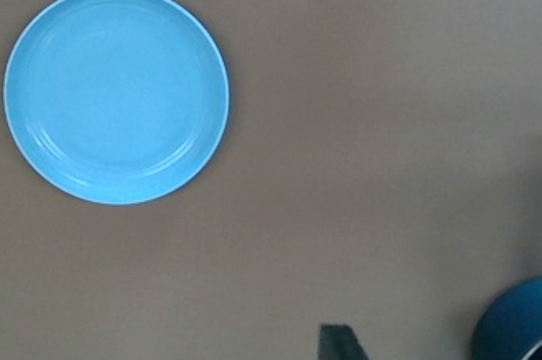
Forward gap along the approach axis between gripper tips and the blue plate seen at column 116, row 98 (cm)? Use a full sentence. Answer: The forward offset of the blue plate seen at column 116, row 98 from the gripper's fingertips along the tool axis is 41.7 centimeters.
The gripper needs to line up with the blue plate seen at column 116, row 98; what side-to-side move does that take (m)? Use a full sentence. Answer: The TCP must translate sideways to align with the blue plate seen at column 116, row 98, by 0.043 meters left.
